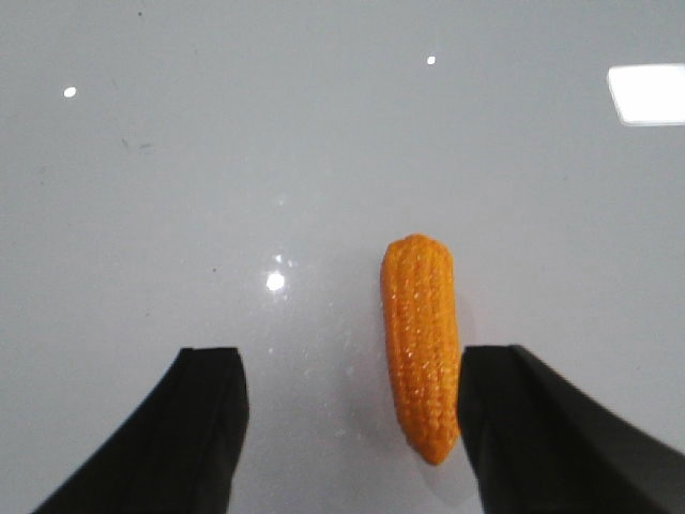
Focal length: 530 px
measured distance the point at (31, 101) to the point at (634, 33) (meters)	0.574
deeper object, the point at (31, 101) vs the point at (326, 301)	point at (31, 101)
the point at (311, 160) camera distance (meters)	0.437
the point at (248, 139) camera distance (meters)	0.458
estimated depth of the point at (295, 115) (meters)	0.470
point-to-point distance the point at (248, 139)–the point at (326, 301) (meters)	0.177
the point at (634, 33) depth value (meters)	0.483
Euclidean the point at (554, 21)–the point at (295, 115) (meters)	0.264
